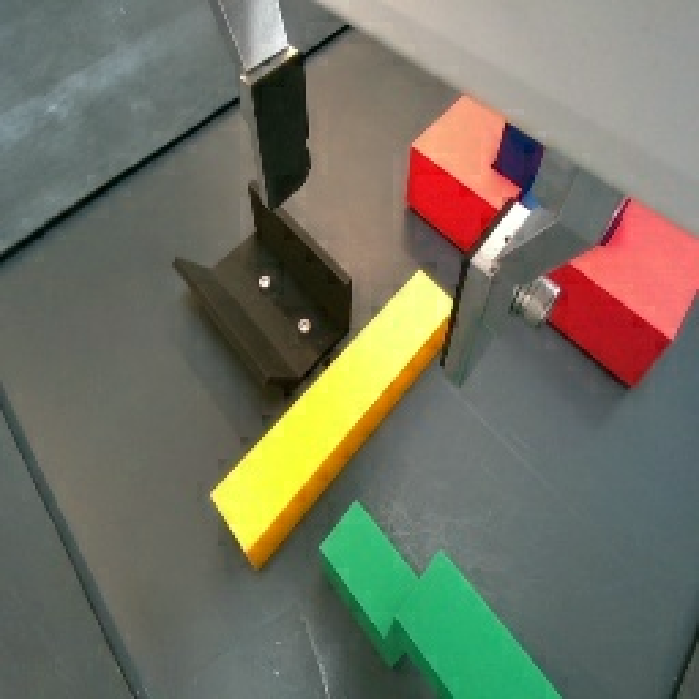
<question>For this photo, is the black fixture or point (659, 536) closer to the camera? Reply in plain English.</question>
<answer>Should be point (659, 536).</answer>
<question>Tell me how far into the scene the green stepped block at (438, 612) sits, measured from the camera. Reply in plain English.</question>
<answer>Estimated at 0.176 m.</answer>
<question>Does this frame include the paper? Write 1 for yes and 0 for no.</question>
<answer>0</answer>
